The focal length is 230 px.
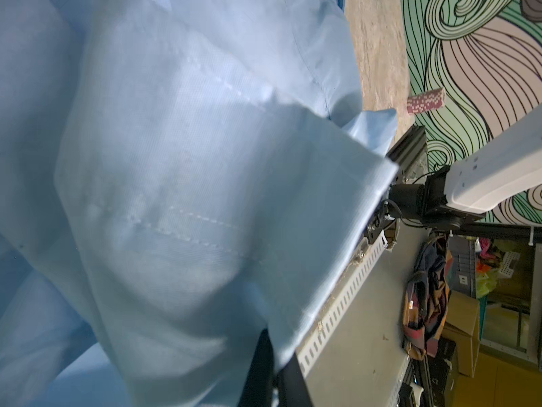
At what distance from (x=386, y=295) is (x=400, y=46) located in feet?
1.661

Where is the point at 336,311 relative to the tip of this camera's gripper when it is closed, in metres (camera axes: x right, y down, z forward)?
(0.105, 0.107, 0.264)

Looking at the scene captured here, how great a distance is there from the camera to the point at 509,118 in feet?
1.698

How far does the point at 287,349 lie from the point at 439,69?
0.719 meters

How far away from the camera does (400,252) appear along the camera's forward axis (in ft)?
1.756

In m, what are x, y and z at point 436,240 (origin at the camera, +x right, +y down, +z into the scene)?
(0.490, 0.102, 0.670)

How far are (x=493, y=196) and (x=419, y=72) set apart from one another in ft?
1.376

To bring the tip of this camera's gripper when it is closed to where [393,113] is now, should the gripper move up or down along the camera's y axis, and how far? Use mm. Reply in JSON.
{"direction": "up", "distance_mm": 155}

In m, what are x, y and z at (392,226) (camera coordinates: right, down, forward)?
(0.261, 0.046, 0.487)

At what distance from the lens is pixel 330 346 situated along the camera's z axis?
348 millimetres

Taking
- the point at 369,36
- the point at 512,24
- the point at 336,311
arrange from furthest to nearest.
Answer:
the point at 512,24
the point at 369,36
the point at 336,311

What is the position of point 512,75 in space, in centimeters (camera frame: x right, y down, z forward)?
(51.2, -25.3, 48.8)

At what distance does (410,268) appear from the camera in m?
0.583

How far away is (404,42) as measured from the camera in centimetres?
51.6

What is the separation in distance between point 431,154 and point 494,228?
0.247 m

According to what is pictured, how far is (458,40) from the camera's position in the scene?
1.695ft

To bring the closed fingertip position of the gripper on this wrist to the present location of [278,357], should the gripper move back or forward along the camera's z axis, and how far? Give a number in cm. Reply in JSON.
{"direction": "back", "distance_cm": 2.0}

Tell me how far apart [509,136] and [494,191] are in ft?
0.213

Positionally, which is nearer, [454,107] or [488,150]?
[488,150]

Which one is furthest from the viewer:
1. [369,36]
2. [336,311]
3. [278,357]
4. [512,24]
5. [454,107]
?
[454,107]

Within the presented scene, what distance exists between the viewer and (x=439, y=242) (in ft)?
2.240

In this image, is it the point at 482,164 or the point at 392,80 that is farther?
the point at 392,80

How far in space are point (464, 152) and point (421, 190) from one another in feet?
1.107

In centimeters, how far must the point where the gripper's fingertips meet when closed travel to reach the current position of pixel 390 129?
27.8

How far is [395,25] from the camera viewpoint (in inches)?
18.92

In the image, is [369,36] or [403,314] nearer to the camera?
[369,36]

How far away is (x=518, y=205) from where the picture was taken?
1.891ft
